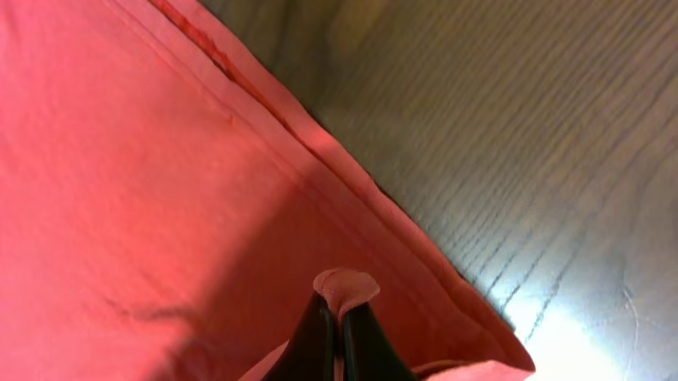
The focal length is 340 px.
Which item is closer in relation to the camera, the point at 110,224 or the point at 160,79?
the point at 160,79

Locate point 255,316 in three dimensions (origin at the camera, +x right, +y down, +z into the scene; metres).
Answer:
(-0.047, 0.076, 0.203)

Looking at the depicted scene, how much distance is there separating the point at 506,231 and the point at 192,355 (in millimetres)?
200

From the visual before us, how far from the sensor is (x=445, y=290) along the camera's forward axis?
177mm

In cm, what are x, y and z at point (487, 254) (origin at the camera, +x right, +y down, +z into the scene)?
(7.6, 3.3, 17.0)

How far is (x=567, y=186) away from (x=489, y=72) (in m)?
0.064

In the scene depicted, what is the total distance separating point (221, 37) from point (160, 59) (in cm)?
3.8

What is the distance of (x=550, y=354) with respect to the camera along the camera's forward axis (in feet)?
0.568

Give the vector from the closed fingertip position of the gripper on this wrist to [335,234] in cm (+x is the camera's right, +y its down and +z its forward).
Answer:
(0.0, -1.1, 8.9)

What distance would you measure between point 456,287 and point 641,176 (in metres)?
0.096

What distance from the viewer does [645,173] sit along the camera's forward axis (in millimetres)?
151

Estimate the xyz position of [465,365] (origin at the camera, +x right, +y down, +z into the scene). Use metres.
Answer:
(0.066, 0.090, 0.174)

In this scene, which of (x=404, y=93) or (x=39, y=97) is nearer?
(x=404, y=93)

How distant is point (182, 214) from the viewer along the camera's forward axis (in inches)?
7.84

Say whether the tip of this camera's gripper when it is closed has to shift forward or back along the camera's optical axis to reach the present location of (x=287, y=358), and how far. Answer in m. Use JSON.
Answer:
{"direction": "back", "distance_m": 0.035}

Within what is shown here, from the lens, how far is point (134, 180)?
201 mm

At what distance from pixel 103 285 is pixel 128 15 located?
16.4 cm

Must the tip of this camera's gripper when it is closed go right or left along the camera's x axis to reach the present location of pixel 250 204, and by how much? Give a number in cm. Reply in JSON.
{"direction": "left", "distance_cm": 4.7}

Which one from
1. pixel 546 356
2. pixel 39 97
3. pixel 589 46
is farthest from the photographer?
pixel 39 97

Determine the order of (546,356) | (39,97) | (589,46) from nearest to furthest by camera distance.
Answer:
(589,46) → (546,356) → (39,97)

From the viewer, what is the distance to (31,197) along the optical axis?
0.218m

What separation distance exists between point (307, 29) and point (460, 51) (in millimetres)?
73

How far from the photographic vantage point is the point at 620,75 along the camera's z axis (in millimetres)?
146

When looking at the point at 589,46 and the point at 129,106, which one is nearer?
the point at 589,46

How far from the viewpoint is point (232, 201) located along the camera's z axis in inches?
7.56

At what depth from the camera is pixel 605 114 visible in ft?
0.492

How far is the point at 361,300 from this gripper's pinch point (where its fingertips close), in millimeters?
15
